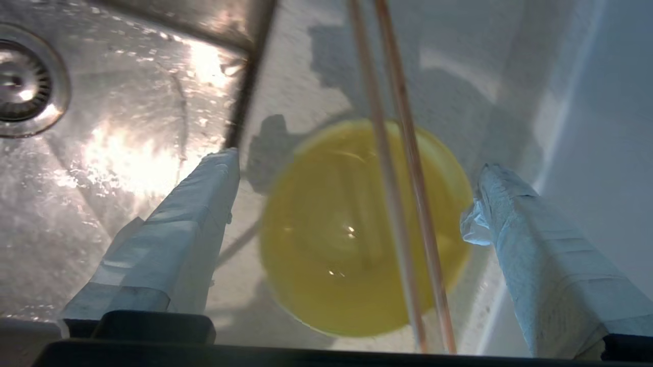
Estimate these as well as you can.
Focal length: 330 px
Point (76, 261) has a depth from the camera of 380 millimetres.
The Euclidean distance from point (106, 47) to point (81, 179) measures 156 millimetres.
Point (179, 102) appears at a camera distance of 399 millimetres.
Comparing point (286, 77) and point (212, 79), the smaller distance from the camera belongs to point (286, 77).
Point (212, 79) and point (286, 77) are 223 millimetres apart.
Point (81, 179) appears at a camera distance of 380 millimetres.
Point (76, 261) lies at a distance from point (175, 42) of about 283 millimetres.
